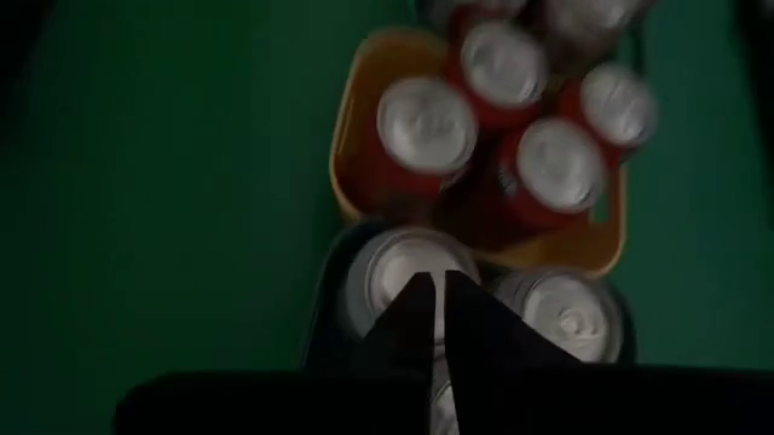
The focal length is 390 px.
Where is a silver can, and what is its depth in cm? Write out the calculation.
Position in the image: (562, 302)
Edge pixels: (516, 273), (622, 343)
Apparent span = sqrt((622 - 516)^2 + (343 - 273)^2) = 127 px
Physical span ≈ 6.1 cm
Depth = focal length * physical span / apparent span = 390 * 6.1 / 127 = 18.7 cm
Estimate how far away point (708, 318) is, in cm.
35.5
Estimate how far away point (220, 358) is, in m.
0.25
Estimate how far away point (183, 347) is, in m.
0.25
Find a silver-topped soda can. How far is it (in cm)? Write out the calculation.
Position in the image: (606, 102)
Edge pixels: (584, 79), (644, 142)
Apparent span = sqrt((644 - 584)^2 + (142 - 79)^2) = 87 px
Physical span ≈ 4.9 cm
Depth = focal length * physical span / apparent span = 390 * 4.9 / 87 = 22.0 cm
